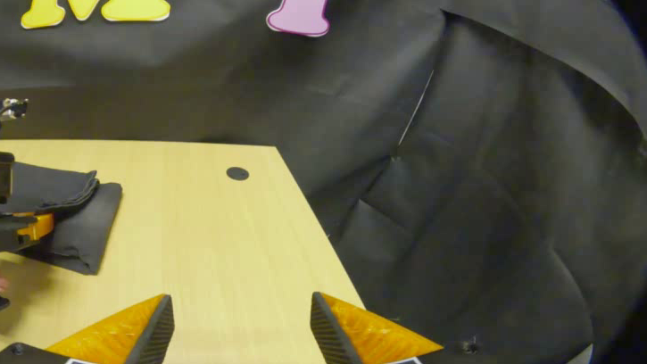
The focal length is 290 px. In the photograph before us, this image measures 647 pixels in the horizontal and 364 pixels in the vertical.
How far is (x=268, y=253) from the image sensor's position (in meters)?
0.48

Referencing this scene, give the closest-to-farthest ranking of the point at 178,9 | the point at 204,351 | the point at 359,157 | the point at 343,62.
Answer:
1. the point at 204,351
2. the point at 178,9
3. the point at 343,62
4. the point at 359,157

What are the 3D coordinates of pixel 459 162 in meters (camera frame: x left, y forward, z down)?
(-0.393, 0.752, -0.060)

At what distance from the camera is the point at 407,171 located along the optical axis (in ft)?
2.91

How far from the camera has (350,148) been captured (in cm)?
85.5

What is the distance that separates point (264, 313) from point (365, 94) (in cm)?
63.4

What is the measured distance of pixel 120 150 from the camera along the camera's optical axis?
21.99 inches

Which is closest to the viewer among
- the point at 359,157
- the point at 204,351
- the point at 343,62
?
the point at 204,351

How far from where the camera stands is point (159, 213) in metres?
0.46

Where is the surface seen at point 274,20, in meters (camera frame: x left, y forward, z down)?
(0.080, 0.522, -0.396)

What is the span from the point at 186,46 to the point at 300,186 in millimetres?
573

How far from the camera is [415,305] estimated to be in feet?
3.07

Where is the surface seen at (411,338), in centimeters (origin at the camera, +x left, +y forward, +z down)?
(-4.3, 10.1, 7.2)

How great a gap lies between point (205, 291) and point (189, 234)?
0.13 metres

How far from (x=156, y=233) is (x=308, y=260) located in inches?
10.98

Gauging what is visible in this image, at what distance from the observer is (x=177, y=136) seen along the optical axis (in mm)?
639

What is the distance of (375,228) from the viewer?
3.370ft

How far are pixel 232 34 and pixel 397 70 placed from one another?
0.44 m

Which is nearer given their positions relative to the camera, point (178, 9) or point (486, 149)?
point (178, 9)

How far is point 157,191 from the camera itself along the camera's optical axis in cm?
50.5

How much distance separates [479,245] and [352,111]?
571 millimetres

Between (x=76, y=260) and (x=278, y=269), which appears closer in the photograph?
(x=76, y=260)
